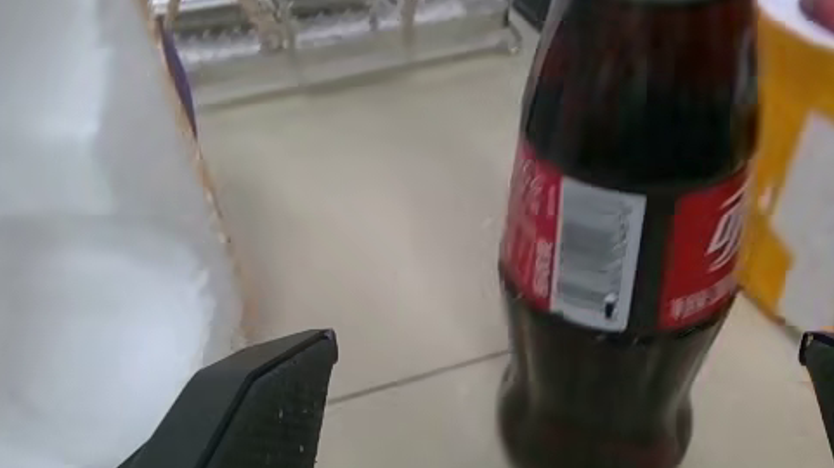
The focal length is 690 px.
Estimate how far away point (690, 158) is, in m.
0.12
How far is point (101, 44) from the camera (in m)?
0.16
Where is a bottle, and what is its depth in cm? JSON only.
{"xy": [640, 97], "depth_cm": 12.2}
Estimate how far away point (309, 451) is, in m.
0.09
